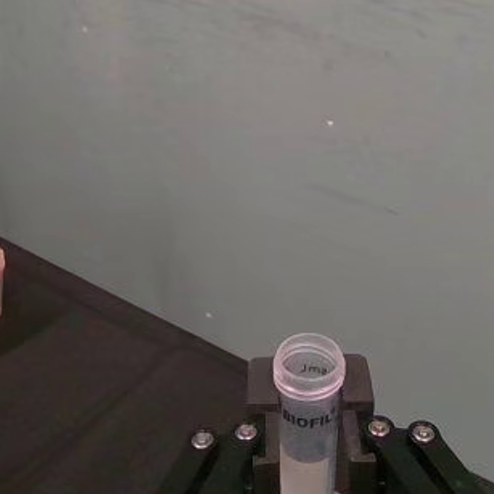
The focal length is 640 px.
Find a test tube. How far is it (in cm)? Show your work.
Pixel: (308, 361)
Endpoints: (282, 419), (338, 419)
Span in pixels = 338 - 282 = 56 px
Real span ~ 1.3 cm
Distance from the camera = focal length * real span / span in pixels = 640 * 1.3 / 56 = 14.9 cm
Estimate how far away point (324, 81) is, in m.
0.752
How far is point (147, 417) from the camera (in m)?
0.394
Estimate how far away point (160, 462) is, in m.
0.366
